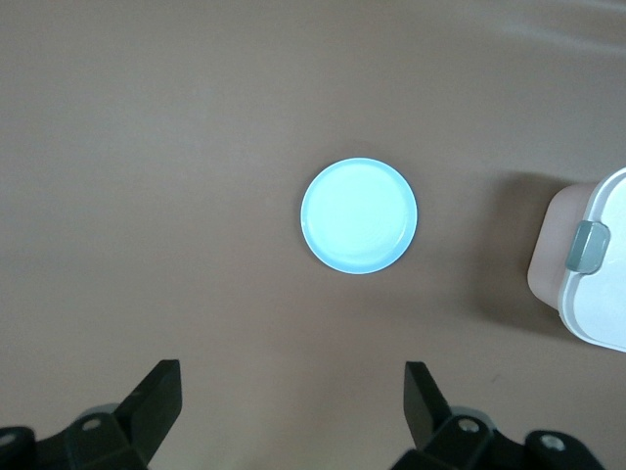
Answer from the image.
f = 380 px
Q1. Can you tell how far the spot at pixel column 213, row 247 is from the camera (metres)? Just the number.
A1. 0.635

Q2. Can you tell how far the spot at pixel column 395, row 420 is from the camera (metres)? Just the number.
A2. 0.667

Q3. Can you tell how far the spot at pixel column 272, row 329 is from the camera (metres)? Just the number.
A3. 0.650

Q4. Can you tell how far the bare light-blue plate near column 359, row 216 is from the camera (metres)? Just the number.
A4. 0.619

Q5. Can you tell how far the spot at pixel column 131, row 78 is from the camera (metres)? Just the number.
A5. 0.603

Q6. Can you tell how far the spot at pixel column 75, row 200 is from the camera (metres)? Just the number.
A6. 0.628

